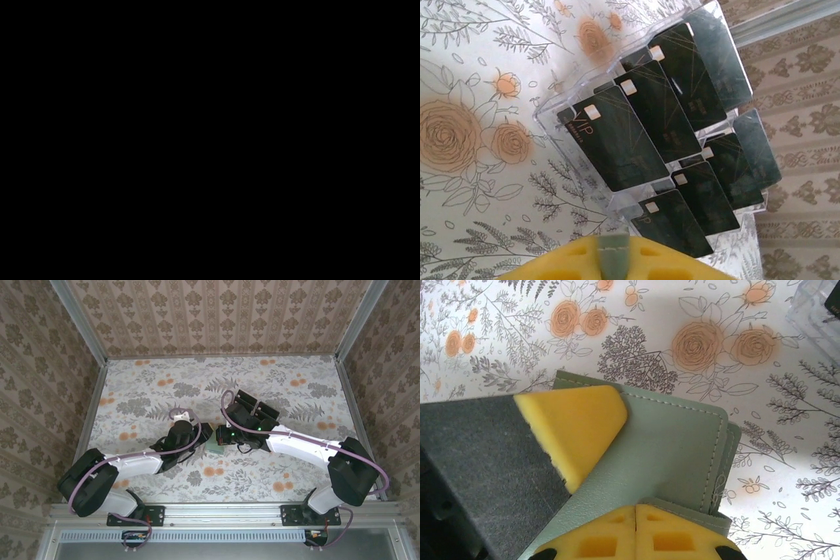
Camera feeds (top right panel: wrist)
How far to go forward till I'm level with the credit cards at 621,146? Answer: about 13.8 centimetres
